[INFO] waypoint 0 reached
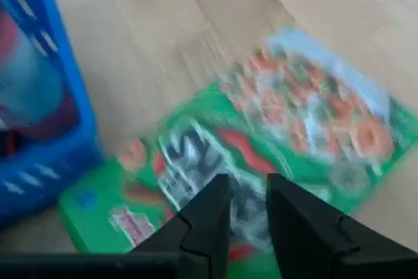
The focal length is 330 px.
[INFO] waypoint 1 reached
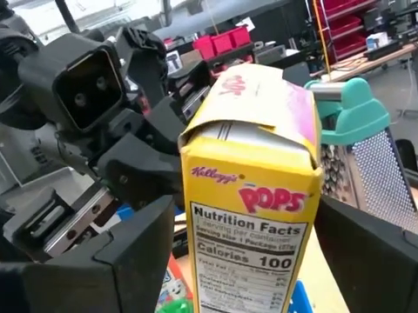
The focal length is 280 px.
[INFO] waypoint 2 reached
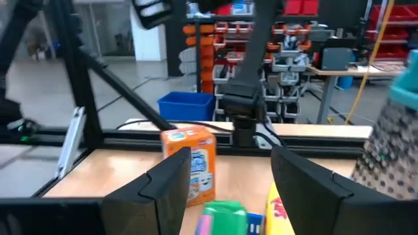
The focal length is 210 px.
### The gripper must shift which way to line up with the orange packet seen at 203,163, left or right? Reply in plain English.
Aligning the TCP with the orange packet seen at 203,163 requires a shift to the left.

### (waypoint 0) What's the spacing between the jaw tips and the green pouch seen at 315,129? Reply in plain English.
Distance from the claw tips to the green pouch seen at 315,129 is estimated at 0.037m.

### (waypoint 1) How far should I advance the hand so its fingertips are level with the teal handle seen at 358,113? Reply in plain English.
For the fingertips to be even with the teal handle seen at 358,113, the arm must advance 0.230m.

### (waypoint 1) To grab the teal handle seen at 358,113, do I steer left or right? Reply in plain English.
To reach the teal handle seen at 358,113, the hand has to go right.

